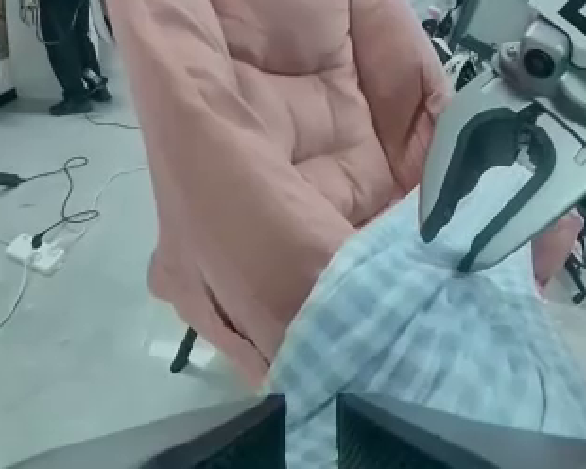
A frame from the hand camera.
Give the depth of pixel (x=418, y=129) relative to the camera.
Approx. 53.9 cm.

Give the depth of pixel (x=418, y=303) relative to the camera.
Approx. 13.9 cm.

Give the depth of pixel (x=182, y=2) relative to the camera.
Approx. 16.2 cm.

Give the depth of pixel (x=154, y=201) relative to the camera.
Approx. 107.4 cm.

Give the depth of pixel (x=61, y=178) relative to the camera.
Approx. 106.4 cm.

Give the depth of pixel (x=413, y=331) relative to the camera.
Approx. 13.0 cm.

Depth of pixel (x=157, y=278) from the viewer?
Approx. 40.7 cm.

